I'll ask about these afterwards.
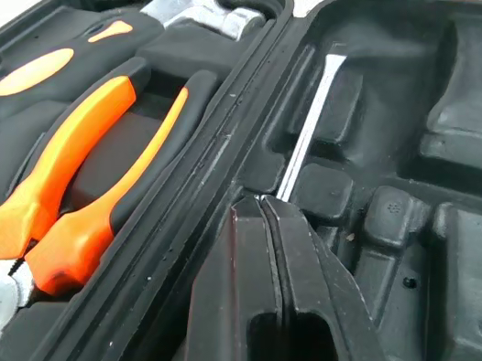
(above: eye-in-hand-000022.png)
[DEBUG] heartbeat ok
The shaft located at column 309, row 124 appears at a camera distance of 5 inches.
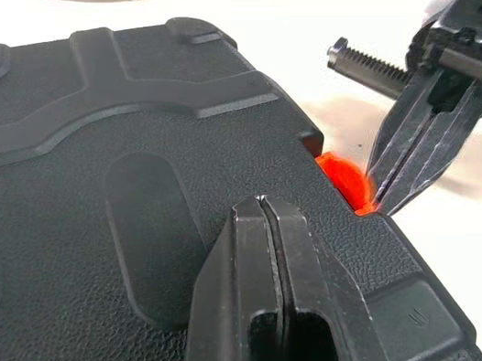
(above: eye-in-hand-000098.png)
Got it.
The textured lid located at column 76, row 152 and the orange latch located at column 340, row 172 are 3 inches apart.
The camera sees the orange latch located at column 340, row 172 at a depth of 5 inches.
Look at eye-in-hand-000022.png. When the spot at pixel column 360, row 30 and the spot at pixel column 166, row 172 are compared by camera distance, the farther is the spot at pixel column 360, row 30.
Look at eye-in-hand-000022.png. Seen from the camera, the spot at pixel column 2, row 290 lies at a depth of 4 inches.
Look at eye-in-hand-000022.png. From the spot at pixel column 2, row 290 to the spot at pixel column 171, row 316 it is 2 inches.
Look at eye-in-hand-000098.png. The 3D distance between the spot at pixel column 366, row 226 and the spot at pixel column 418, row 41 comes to 4 inches.
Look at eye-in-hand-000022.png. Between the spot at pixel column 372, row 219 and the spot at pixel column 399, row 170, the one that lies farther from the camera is the spot at pixel column 399, row 170.
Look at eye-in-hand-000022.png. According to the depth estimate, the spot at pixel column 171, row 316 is 4 inches from the camera.
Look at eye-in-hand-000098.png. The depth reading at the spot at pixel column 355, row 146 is 8 inches.
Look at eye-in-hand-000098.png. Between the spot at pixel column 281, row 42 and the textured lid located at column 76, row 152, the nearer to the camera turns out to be the textured lid located at column 76, row 152.
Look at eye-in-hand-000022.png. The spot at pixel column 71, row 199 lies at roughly 5 inches from the camera.
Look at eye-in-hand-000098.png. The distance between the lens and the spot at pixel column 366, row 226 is 4 inches.
